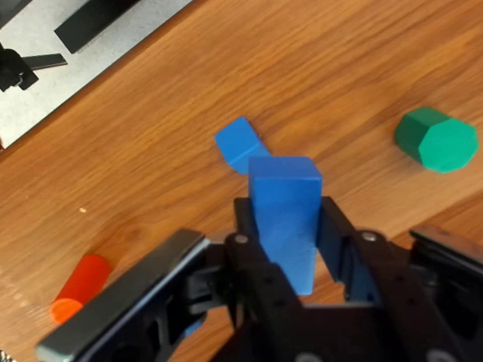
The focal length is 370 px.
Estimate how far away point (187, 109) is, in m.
0.29
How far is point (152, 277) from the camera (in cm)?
10.4
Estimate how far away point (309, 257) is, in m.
0.17
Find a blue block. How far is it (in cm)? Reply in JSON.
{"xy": [239, 144], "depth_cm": 28.1}
